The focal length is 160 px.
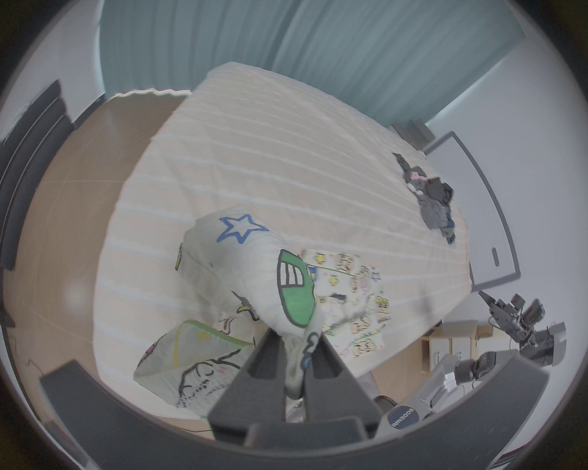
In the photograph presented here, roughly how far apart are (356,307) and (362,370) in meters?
0.174

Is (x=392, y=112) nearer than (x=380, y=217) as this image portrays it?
No

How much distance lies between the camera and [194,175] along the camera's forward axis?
30.6 centimetres

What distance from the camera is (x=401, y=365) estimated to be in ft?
2.745

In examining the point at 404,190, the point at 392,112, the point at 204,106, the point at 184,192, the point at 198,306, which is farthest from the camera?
the point at 392,112

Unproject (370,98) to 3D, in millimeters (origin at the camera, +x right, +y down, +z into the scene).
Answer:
(702, -1255, 1079)

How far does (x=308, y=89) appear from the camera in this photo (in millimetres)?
775

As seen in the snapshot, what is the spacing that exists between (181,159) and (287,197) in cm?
27.7

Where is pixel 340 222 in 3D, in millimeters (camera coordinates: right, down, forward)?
(127, -33, 422)

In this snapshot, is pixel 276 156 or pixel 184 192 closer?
pixel 184 192

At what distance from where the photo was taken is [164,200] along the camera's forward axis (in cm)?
26.2

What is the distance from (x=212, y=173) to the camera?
328 millimetres

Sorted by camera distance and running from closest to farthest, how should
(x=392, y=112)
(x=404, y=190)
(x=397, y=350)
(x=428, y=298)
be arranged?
(x=397, y=350) → (x=428, y=298) → (x=404, y=190) → (x=392, y=112)

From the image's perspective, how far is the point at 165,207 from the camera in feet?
0.849

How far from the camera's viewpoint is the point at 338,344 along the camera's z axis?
27.1 centimetres

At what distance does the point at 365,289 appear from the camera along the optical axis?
1.117ft

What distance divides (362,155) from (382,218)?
32.5cm

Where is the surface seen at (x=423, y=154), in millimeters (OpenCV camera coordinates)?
(1382, -856, 1283)

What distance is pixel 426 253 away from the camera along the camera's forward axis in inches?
23.03

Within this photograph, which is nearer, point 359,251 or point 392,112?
point 359,251

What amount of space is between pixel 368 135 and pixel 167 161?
39.58 inches

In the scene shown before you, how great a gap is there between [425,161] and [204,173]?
175.4 centimetres

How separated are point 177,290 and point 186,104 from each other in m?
0.599
